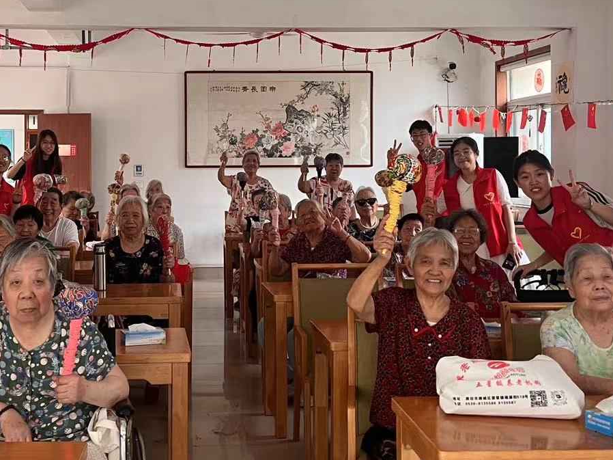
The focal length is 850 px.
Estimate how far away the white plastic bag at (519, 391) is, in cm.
215.6
